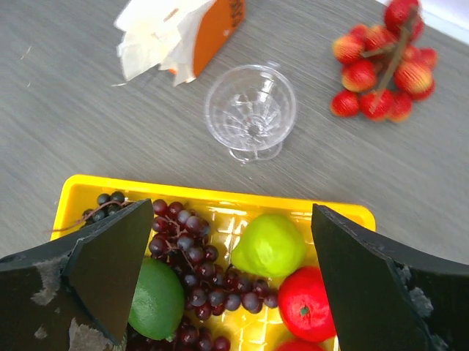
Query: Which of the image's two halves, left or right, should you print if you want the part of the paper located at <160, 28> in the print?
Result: Left
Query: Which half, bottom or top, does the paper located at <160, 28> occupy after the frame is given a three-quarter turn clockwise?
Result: Bottom
